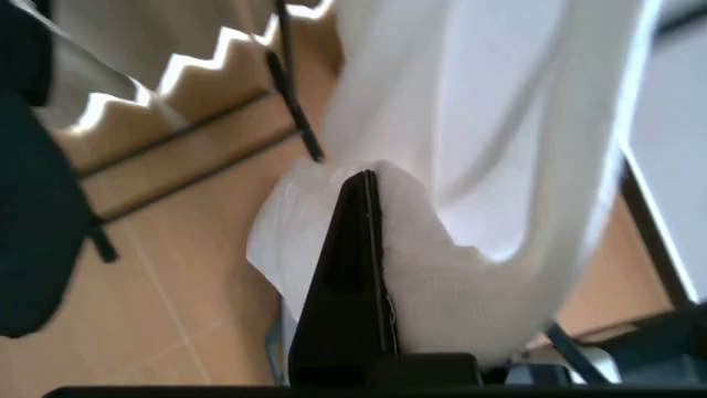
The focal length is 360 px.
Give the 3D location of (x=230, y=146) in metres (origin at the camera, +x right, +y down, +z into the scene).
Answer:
(-0.404, -0.181, 1.232)

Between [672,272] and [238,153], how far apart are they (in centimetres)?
164.7

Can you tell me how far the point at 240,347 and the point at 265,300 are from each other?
7.12 inches

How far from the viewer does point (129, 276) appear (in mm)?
1188

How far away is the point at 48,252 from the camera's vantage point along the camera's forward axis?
461 mm

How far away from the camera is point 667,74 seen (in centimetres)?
109.5

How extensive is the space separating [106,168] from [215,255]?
1.480 ft

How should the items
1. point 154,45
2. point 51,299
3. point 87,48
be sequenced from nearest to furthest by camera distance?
point 51,299, point 87,48, point 154,45

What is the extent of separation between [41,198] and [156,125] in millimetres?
829

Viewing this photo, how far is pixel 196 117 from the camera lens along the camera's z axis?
4.002 ft

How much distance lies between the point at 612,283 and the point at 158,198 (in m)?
1.687

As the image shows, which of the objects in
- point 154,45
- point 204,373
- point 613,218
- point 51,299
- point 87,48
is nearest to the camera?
point 51,299

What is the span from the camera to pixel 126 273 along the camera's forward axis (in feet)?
3.891

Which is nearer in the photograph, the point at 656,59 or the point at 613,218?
the point at 656,59

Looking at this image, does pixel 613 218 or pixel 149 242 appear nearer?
pixel 149 242

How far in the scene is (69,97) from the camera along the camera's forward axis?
1050mm

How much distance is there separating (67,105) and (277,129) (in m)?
0.612

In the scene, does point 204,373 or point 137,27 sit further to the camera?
point 204,373

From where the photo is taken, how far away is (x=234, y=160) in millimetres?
1231

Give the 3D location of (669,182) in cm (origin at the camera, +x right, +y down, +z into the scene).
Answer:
(109.8, -5.8, 123.4)

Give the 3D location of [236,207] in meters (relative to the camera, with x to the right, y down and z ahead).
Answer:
(-0.381, 0.025, 1.232)

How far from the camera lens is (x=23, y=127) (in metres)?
0.450

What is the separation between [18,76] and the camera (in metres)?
0.464
